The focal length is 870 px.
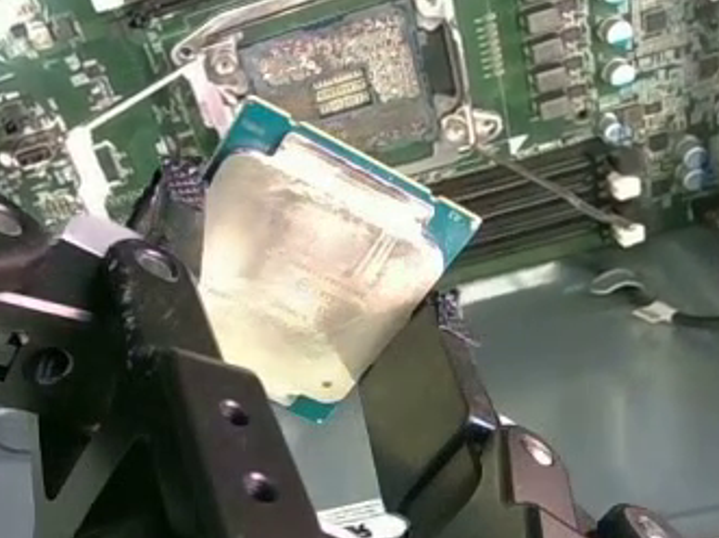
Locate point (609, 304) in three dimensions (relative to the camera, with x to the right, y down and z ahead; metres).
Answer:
(0.090, 0.014, 0.329)

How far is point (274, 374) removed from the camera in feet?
0.517

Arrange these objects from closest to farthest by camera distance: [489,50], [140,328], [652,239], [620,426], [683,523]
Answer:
1. [140,328]
2. [683,523]
3. [620,426]
4. [489,50]
5. [652,239]

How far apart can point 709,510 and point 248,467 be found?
0.201 meters

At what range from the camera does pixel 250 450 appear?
0.081 m

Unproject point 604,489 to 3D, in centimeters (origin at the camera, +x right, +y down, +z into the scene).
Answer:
(7.0, 6.4, 25.7)

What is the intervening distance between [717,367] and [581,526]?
19.6cm

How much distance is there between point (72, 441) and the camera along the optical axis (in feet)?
0.341

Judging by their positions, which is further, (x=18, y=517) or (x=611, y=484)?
(x=18, y=517)

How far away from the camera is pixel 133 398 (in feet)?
0.294

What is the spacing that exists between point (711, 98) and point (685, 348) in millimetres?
89

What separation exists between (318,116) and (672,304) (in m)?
0.140

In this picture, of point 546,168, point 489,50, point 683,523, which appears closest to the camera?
point 683,523

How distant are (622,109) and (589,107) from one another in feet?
0.037

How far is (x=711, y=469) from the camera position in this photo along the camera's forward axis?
10.07 inches

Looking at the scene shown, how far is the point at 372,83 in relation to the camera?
0.302 m

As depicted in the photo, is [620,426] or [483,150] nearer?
[620,426]

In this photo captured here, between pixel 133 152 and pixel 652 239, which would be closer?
pixel 133 152

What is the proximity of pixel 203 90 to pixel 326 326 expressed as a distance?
0.159m

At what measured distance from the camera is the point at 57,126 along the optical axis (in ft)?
0.987

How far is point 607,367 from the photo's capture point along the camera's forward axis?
0.991ft

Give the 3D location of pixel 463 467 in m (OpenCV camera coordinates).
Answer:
(0.014, 0.028, 0.123)

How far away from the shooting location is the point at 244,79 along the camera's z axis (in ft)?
0.968
